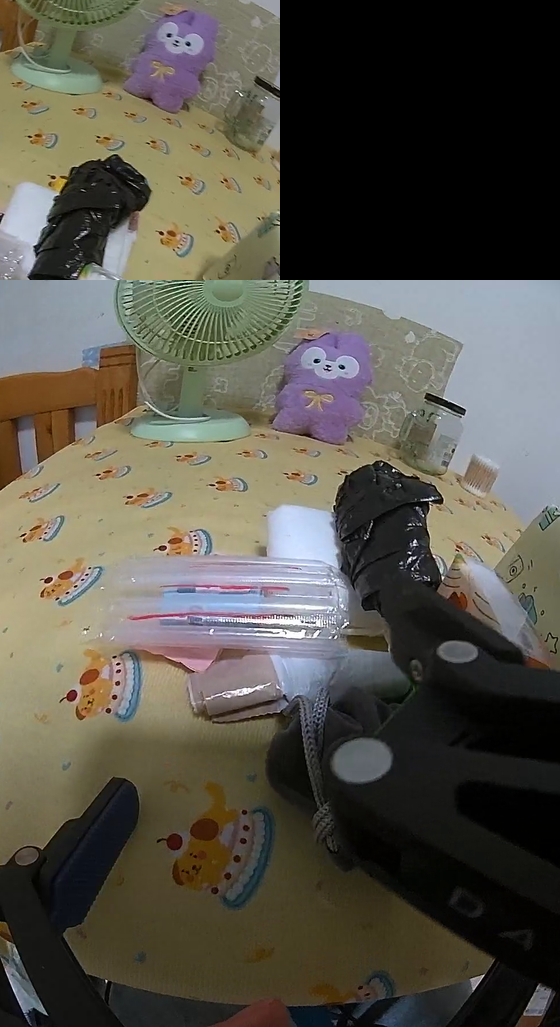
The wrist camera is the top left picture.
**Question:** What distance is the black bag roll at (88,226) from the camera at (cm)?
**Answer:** approximately 15.0 centimetres

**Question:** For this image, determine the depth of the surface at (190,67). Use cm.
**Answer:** approximately 55.3 centimetres

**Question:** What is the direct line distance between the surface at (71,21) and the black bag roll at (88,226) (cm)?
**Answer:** approximately 35.3 centimetres

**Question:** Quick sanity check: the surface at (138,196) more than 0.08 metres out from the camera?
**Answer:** yep

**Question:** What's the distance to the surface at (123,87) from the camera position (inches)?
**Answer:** approximately 23.4 inches

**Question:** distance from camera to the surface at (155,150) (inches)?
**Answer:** approximately 16.2 inches

